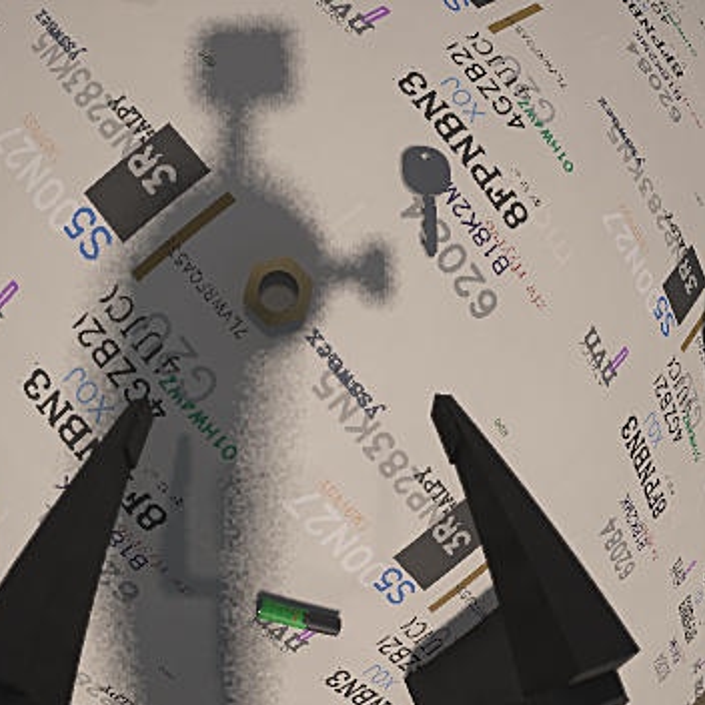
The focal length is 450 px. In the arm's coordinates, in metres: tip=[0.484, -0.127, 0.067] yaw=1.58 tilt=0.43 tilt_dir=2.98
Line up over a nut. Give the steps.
Nut: at (295, 273)
Spot straight below the gripper: (278, 373)
Gap right in the picture ≈ 0.006 m
Gap up in the picture ≈ 0.042 m
Picture right, in the arm's axes = (cos(yaw), sin(yaw)) = (cos(1.58), sin(1.58)) = (-0.009, 1.000)
Picture up, in the arm's axes = (-sin(yaw), cos(yaw)) = (-1.000, -0.009)
Move = gap right · picture right + gap up · picture up = 0.006 · (-0.009, 1.000) + 0.042 · (-1.000, -0.009) = (-0.042, 0.006) m
Goal = tip + move = (0.484, -0.127) + (-0.042, 0.006) = (0.442, -0.121) m
Distance to move = √((-0.042)² + 0.006²) = 0.042 m
Lined up already (within 0.02 m)? 0.042 ≥ 0.02, so no
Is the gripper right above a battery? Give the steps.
Battery: at (297, 617)
Spot straight below the gripper: (278, 373)
Gap right in the picture ≈ 0.005 m
Gap up in the picture ≈ -0.122 m
Picture right, in the arm's axes = (cos(yaw), sin(yaw)) = (cos(1.58), sin(1.58)) = (-0.009, 1.000)
Picture up, in the arm's axes = (-sin(yaw), cos(yaw)) = (-1.000, -0.009)
Move = gap right · picture right + gap up · picture up = 0.005 · (-0.009, 1.000) + (-0.122) · (-1.000, -0.009) = (0.122, 0.006) m
Goal = tip + move = (0.484, -0.127) + (0.122, 0.006) = (0.606, -0.121) m
Distance to move = √(0.122² + 0.006²) = 0.122 m
Lined up (within 0.02 m)? 0.122 ≥ 0.02, so no
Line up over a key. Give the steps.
Key: at (427, 187)
Spot straight below the gripper: (278, 373)
Gap right in the picture ≈ 0.068 m
Gap up in the picture ≈ 0.083 m
Picture right, in the arm's axes = (cos(yaw), sin(yaw)) = (cos(1.58), sin(1.58)) = (-0.009, 1.000)
Picture up, in the arm's axes = (-sin(yaw), cos(yaw)) = (-1.000, -0.009)
Move = gap right · picture right + gap up · picture up = 0.068 · (-0.009, 1.000) + 0.083 · (-1.000, -0.009) = (-0.084, 0.067) m
Goal = tip + move = (0.484, -0.127) + (-0.084, 0.067) = (0.400, -0.060) m
Distance to move = √((-0.084)² + 0.067²) = 0.107 m
Lined up already (within 0.02 m)? 0.107 ≥ 0.02, so no
